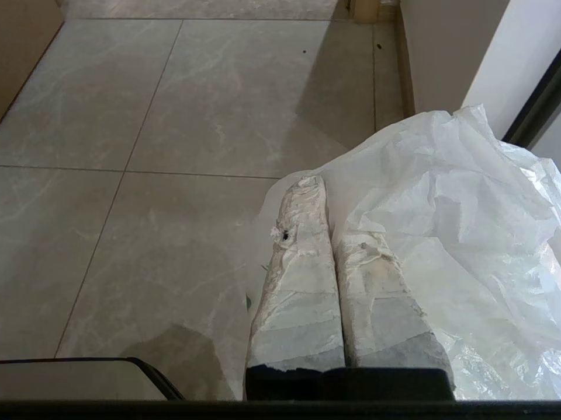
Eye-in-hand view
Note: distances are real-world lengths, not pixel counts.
The distance of the spot at pixel (341, 90) from the spot at pixel (98, 153) is about 65.8 cm.
The distance between the lens and the spot at pixel (159, 230) is 84.7 cm.
The spot at pixel (98, 153) lies at roughly 97.3 cm from the camera.
In camera coordinates, the spot at pixel (84, 95) has a depth of 108.6 cm.
